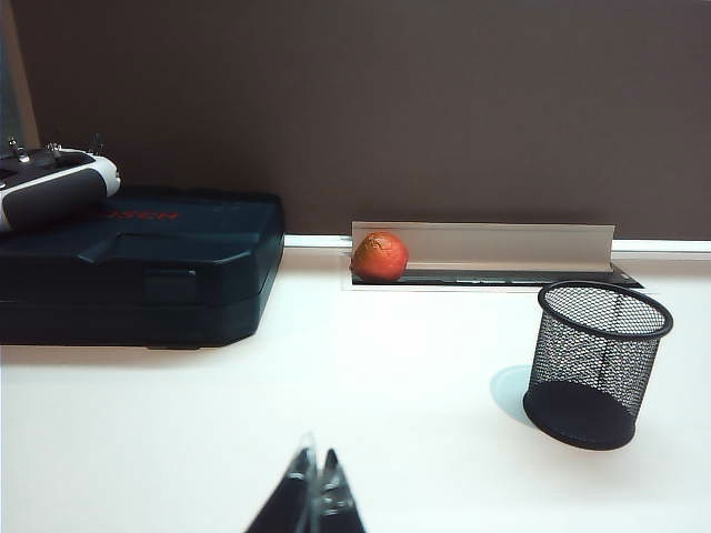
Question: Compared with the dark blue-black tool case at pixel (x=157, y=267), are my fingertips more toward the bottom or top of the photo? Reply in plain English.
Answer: The fingertips are closer to the bottom edge than the dark blue-black tool case at pixel (x=157, y=267).

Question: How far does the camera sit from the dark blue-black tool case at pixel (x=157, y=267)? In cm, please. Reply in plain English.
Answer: Relative to the camera, the dark blue-black tool case sits at a depth of 44.7 cm.

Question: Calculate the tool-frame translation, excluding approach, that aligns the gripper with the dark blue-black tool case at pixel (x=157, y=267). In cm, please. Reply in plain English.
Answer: The alignment correction needed for the dark blue-black tool case at pixel (x=157, y=267) in the tool frame is 17.7 cm left and 13.6 cm down.

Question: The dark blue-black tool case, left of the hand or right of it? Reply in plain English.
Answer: Horizontally, the dark blue-black tool case is offset from the gripper to the left.

